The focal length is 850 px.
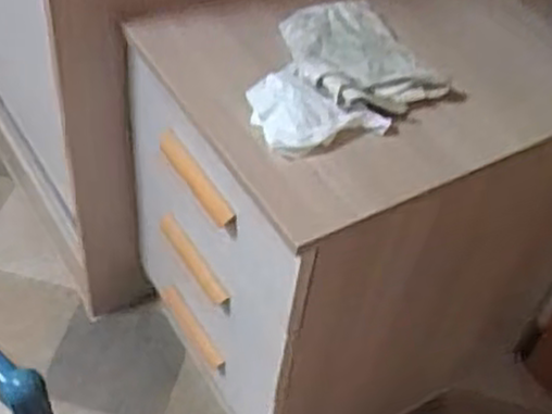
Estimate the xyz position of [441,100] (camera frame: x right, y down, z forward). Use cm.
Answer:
(18.1, -11.6, 95.7)

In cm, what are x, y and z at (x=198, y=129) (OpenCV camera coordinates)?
(-9.3, -9.2, 101.2)

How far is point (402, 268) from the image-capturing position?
96.9 cm

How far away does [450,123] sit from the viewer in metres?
0.969

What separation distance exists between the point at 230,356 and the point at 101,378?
0.368 metres

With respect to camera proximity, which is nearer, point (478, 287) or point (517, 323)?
point (478, 287)

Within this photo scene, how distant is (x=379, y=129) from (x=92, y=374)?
30.86 inches

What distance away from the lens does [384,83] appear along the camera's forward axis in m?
0.924

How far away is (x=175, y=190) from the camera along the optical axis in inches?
44.04

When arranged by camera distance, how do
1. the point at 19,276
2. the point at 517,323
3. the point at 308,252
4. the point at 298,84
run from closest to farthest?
the point at 308,252, the point at 298,84, the point at 517,323, the point at 19,276

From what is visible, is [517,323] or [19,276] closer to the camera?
[517,323]

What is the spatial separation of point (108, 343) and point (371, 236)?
2.416 feet

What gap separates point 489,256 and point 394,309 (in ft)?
0.453

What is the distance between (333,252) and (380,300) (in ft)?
0.556

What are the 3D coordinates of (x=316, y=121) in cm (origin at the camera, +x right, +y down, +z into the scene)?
(4.1, -8.8, 88.3)

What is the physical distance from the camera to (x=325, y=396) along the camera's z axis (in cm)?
117.4

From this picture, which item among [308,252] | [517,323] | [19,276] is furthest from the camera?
[19,276]

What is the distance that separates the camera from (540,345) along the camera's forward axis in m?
1.337

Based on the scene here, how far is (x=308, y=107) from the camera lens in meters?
0.895

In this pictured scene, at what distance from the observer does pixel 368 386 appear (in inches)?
47.64

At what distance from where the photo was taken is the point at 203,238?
1.125 m

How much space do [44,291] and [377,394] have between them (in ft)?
2.070
